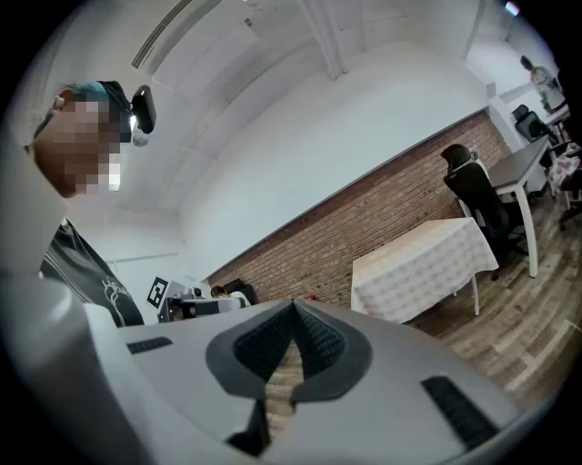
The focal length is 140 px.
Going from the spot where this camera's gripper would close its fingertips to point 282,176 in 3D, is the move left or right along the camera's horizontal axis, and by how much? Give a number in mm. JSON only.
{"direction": "left", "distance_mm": 131}

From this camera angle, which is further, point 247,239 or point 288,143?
point 247,239

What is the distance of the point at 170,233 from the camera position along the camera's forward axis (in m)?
2.409

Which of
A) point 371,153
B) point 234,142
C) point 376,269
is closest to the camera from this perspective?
point 376,269

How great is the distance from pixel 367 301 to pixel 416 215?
1113mm

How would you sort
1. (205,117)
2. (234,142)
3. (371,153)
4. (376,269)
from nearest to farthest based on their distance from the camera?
1. (376,269)
2. (371,153)
3. (205,117)
4. (234,142)

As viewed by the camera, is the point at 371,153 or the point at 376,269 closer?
the point at 376,269

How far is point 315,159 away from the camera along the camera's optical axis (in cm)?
142.0

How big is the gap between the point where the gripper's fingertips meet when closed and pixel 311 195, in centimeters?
144.2

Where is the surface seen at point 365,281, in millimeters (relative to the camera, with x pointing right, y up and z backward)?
(403, -274, -709)

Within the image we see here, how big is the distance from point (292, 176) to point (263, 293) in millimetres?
1679

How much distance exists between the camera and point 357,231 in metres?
1.403

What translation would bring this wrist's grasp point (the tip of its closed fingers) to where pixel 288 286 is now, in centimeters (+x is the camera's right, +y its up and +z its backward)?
(-6.0, -66.2, -165.4)

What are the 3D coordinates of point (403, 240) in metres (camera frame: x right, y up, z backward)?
(0.883, -0.060, -0.945)

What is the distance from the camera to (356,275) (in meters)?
0.866

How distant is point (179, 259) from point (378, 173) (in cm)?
366.2

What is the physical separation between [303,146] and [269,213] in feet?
2.974

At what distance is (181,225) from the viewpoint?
8.769ft

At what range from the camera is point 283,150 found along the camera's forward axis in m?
1.573

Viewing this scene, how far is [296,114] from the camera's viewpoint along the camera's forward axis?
1480mm

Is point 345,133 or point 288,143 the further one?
point 288,143

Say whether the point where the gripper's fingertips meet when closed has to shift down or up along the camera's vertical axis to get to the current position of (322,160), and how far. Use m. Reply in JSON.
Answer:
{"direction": "up", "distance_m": 0.845}

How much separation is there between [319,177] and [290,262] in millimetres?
1081

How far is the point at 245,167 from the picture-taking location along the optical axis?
181.7 centimetres

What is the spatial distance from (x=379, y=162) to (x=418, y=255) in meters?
1.026

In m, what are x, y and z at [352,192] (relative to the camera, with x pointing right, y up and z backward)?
(0.636, 0.433, -1.407)

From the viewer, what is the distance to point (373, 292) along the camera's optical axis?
68.3cm
